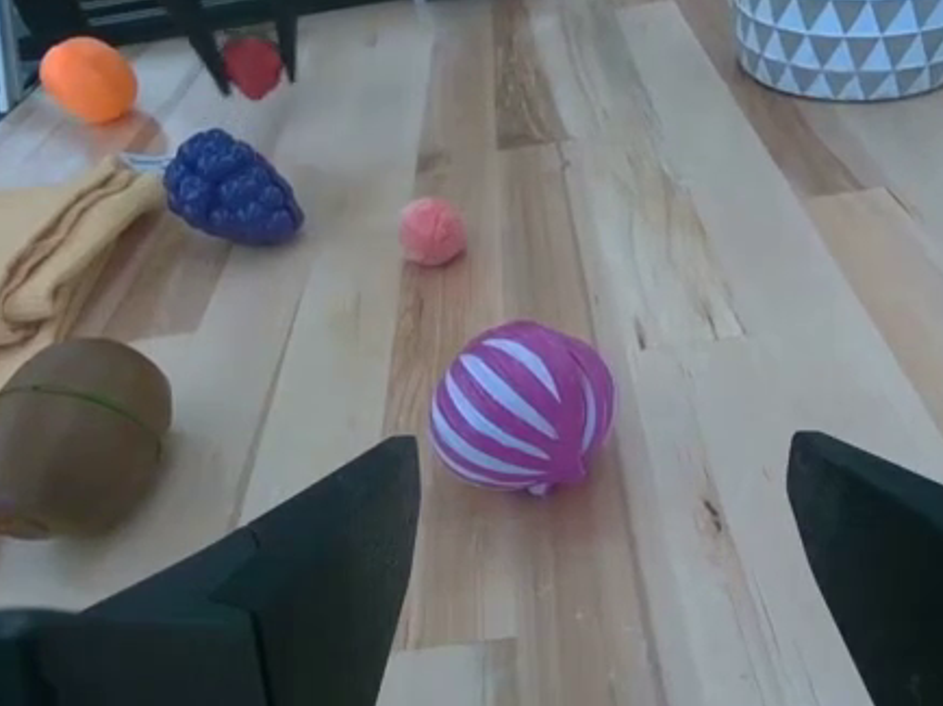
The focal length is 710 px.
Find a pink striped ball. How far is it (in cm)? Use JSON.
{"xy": [524, 392], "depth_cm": 18.7}
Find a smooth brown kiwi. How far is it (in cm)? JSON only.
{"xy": [61, 461], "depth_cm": 20.4}
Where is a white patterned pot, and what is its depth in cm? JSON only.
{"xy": [863, 16], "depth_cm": 32.9}
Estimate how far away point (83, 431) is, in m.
0.208
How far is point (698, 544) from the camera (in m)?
0.197
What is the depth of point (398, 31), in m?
0.535
